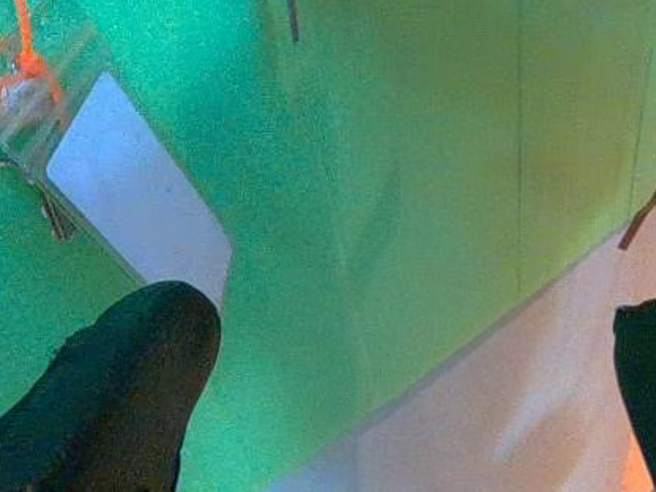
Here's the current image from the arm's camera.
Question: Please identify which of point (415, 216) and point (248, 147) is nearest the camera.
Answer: point (248, 147)

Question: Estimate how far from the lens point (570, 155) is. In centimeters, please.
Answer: approx. 36.6 centimetres

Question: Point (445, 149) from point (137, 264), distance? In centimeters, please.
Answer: approx. 16.5 centimetres

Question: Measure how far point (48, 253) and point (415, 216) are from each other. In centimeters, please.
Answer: approx. 16.5 centimetres

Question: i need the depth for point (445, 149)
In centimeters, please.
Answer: approx. 29.7 centimetres

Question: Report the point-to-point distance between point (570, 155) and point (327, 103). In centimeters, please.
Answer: approx. 18.4 centimetres

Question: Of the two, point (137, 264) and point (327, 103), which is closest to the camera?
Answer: point (137, 264)

